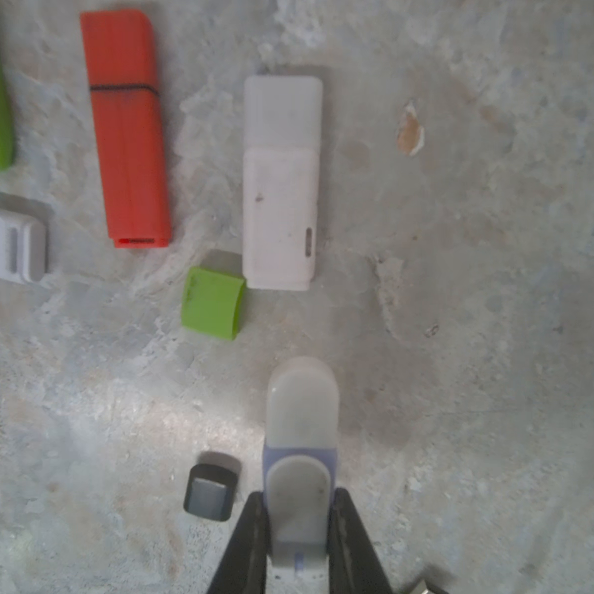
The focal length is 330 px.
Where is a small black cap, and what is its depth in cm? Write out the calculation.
Pixel: (213, 481)
Opposite edges: (186, 486), (233, 496)
Span in the image = sqrt((233 - 186)^2 + (496 - 486)^2) = 48 px
Real span ≈ 1.7 cm
Depth = focal length * real span / span in the image = 330 * 1.7 / 48 = 11.7 cm
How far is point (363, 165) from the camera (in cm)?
10.0
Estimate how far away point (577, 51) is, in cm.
9.1
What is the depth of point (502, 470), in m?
0.119
